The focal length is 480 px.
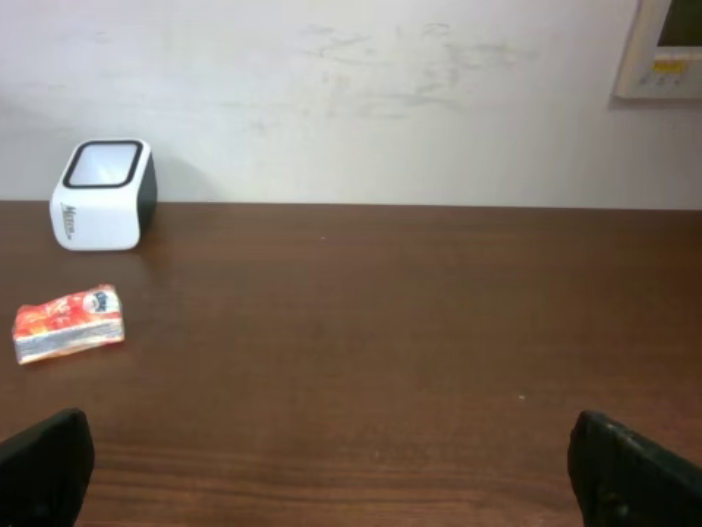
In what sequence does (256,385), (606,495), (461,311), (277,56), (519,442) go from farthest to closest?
(277,56) > (461,311) > (256,385) > (519,442) > (606,495)

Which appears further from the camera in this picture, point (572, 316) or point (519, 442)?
point (572, 316)

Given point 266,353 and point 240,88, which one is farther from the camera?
point 240,88

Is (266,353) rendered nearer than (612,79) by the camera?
Yes

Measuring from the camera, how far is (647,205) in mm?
652

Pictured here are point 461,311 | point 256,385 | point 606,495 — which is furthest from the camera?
point 461,311

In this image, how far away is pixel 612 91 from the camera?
573 mm

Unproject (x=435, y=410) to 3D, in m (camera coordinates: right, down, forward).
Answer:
(0.056, 0.100, 0.325)

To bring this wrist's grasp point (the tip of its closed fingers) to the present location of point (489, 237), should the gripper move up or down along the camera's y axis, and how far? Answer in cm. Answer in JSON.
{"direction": "up", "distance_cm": 6.4}

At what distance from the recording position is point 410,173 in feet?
2.026

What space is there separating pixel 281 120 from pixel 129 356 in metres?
0.341

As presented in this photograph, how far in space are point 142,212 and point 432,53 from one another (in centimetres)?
37.3

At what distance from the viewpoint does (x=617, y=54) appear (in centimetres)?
55.3

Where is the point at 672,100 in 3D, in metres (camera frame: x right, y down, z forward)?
(0.381, -0.194, 0.580)

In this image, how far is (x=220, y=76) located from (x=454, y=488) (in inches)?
19.30

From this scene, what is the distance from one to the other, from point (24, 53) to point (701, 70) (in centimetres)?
77.9

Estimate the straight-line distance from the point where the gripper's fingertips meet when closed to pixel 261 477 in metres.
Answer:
0.205

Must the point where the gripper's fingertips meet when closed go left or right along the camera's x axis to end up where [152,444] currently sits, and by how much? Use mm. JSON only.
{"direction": "left", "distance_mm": 119}

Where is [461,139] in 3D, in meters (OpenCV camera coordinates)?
(0.136, -0.154, 0.597)

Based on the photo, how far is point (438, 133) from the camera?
1.941 feet

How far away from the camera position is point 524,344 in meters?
0.392

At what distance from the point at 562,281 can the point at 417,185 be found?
224 millimetres

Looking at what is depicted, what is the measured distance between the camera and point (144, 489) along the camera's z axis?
262 millimetres

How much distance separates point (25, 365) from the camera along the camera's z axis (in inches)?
13.52

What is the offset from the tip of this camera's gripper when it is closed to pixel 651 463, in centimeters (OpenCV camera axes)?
(5.1, -0.4, -2.0)

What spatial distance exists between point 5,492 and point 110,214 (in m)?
0.463

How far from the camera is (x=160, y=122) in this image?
0.570 metres
